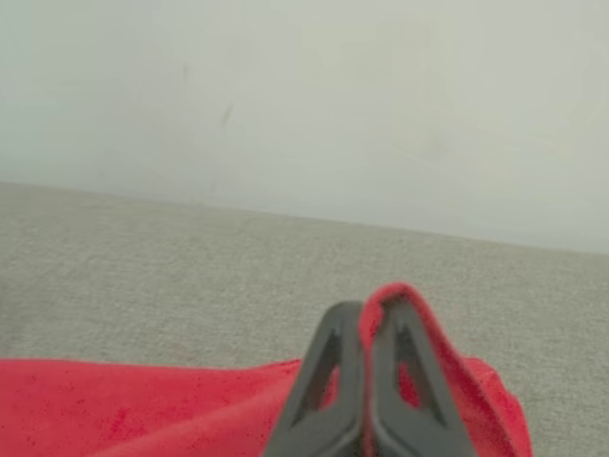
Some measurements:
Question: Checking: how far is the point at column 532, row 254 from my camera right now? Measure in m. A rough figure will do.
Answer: About 0.41 metres.

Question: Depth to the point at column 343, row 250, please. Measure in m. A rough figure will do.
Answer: About 0.40 metres.

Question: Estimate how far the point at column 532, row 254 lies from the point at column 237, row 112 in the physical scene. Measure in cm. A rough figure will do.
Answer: About 30 centimetres.

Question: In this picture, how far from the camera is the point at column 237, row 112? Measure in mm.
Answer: About 602 millimetres.

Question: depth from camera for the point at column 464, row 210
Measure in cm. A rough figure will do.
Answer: About 59 centimetres.

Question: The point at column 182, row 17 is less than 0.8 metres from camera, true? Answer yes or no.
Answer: Yes.

